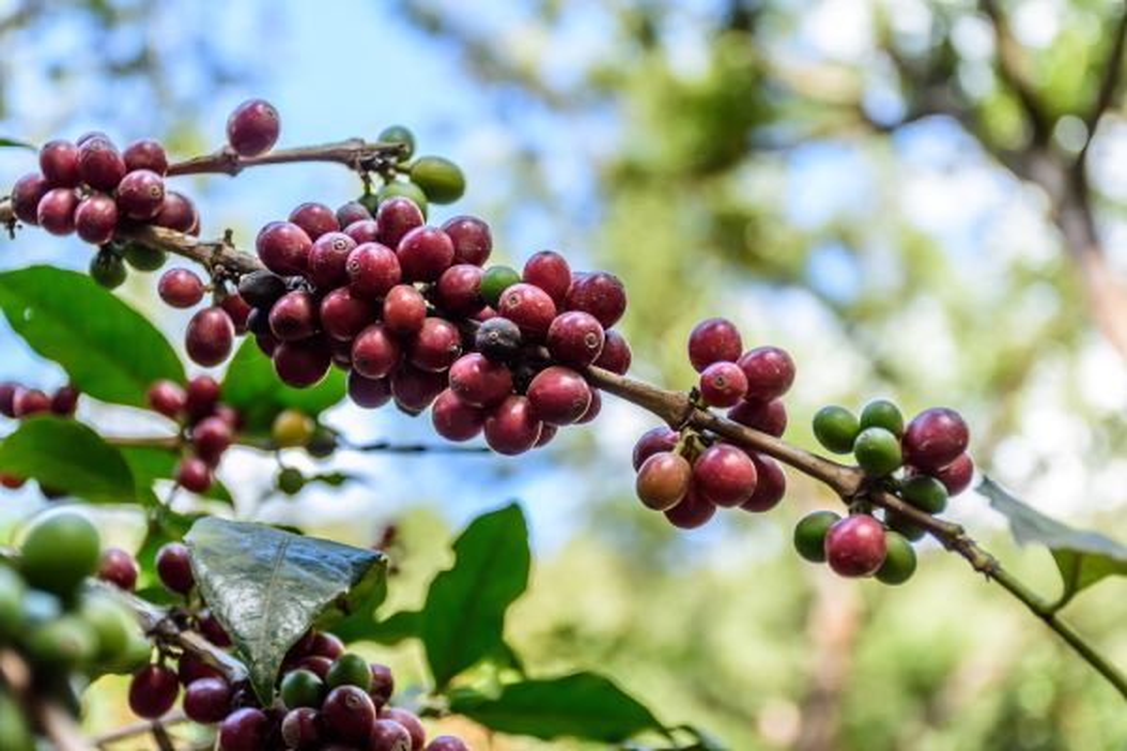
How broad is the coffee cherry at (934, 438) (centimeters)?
1.5 cm
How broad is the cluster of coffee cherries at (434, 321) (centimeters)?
4.6 cm
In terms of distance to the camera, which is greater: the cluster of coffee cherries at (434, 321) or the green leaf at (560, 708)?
the green leaf
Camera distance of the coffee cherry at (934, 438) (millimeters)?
382 mm
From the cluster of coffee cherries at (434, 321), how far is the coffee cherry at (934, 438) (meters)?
0.114 m
